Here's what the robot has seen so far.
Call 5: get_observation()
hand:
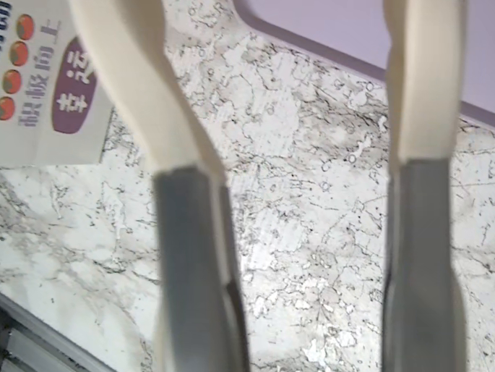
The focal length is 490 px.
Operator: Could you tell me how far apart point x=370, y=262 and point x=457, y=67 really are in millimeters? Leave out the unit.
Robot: 279
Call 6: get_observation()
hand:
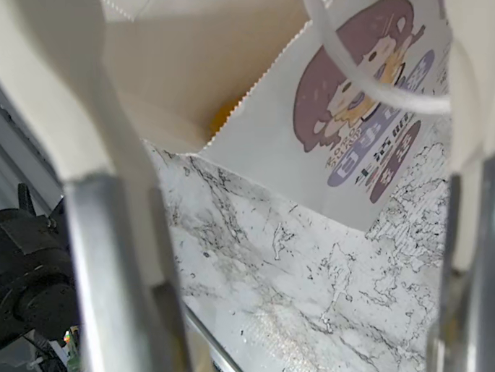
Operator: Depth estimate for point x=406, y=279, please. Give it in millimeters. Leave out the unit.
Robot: 389
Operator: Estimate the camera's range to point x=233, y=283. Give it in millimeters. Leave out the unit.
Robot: 458
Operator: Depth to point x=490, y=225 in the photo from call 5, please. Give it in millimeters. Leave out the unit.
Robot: 286
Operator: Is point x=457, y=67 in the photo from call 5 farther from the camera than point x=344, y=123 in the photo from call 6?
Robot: nope
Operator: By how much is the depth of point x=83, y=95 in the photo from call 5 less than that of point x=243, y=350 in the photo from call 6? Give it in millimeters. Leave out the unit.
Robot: 85
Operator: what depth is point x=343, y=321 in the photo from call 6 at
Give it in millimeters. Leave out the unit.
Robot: 407
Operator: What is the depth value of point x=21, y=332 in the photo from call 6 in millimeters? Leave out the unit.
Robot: 406
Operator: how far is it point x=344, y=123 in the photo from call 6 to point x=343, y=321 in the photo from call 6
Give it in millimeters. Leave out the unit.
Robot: 231
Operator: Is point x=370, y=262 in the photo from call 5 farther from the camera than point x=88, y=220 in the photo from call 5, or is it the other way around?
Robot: point x=88, y=220 in the photo from call 5
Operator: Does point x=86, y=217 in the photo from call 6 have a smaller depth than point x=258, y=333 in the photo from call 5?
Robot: yep
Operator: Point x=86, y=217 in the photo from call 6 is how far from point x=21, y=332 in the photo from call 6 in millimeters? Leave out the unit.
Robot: 386
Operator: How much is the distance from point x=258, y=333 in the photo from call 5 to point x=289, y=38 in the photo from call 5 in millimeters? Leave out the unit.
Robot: 204
